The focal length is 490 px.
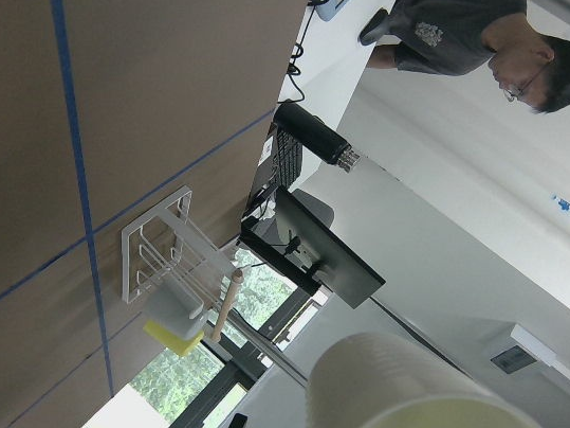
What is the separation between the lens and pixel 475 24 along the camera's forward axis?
1.538m

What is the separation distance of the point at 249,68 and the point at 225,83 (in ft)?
0.159

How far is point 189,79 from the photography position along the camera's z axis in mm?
595

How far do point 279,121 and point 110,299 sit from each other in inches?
22.93

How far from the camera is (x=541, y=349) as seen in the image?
2.436 meters

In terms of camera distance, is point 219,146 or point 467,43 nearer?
point 219,146

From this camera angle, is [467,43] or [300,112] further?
[467,43]

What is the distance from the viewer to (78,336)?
822mm

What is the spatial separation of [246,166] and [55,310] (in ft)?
1.400

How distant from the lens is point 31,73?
400mm

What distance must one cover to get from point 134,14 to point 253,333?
1.099 m

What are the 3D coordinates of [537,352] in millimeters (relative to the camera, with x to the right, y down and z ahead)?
(1248, 682, 2422)

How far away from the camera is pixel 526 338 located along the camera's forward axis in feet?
8.041

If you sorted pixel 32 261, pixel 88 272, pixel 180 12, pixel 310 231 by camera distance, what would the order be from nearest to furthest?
pixel 180 12
pixel 32 261
pixel 88 272
pixel 310 231

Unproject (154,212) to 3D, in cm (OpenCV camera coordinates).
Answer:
(-19.4, -0.2, 73.0)

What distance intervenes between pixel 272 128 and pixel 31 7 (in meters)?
0.710

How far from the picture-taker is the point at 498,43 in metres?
1.530

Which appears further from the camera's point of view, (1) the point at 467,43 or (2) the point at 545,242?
(2) the point at 545,242

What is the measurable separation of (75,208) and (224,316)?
1.030 ft

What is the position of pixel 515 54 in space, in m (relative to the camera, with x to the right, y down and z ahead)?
(0.684, -0.472, 1.480)

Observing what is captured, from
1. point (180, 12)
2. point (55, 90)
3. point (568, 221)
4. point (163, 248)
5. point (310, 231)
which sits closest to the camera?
point (55, 90)

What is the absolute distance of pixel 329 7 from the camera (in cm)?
95.9

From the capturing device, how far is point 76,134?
49.3cm
